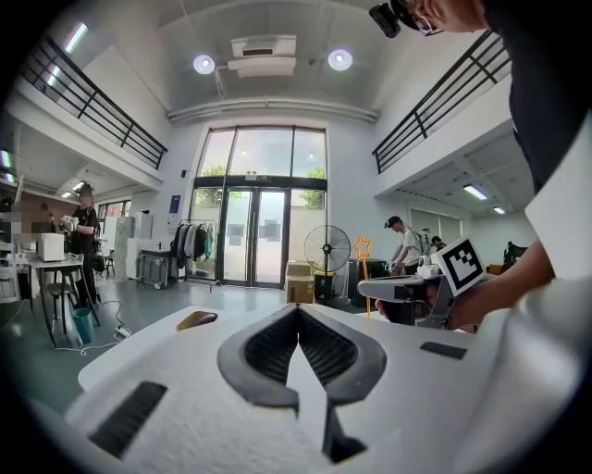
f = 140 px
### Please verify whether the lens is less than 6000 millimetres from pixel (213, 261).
yes

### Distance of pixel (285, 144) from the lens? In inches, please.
140.4 inches

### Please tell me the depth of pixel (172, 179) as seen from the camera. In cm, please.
294.8 centimetres

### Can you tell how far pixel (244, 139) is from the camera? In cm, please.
352.6 centimetres

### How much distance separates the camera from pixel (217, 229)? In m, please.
3.230 metres

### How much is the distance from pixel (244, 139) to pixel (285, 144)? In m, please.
1.249 metres

